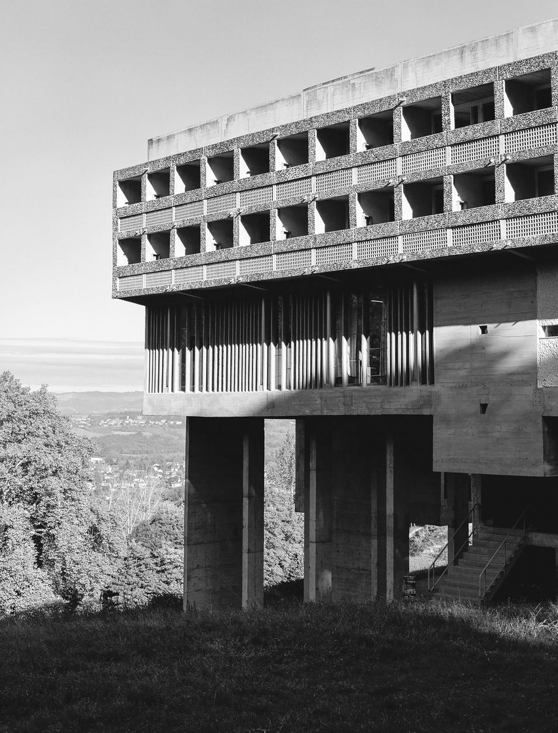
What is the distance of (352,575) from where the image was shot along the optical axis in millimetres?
35571

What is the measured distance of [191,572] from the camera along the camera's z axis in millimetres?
35352

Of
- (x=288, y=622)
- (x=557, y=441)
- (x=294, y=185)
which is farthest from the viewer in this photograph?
(x=294, y=185)

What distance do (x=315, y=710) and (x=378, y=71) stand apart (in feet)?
63.1

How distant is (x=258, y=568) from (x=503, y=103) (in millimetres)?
19033

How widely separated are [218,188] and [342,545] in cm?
1519

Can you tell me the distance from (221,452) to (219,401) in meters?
4.95

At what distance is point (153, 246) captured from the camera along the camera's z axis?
106 feet

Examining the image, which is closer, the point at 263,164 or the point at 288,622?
the point at 288,622

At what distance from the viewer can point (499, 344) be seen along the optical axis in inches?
953

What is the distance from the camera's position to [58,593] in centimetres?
4311

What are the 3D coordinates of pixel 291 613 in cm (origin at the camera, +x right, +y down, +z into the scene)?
(29, 581, 2089)

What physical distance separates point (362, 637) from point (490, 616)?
347cm

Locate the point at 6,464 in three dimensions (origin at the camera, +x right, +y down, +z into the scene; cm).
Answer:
(-1318, 476, 4298)

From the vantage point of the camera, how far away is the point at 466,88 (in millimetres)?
24518

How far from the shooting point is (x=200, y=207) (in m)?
30.9

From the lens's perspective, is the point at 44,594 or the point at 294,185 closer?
the point at 294,185

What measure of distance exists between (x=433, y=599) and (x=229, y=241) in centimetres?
1396

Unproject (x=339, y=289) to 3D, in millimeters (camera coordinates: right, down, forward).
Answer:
(1974, -2506, 28768)

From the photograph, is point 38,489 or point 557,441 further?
point 38,489

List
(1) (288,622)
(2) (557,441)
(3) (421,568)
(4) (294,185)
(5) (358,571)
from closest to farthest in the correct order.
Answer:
(1) (288,622) → (2) (557,441) → (4) (294,185) → (5) (358,571) → (3) (421,568)

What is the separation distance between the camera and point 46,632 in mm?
20805

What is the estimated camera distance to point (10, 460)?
43077 millimetres
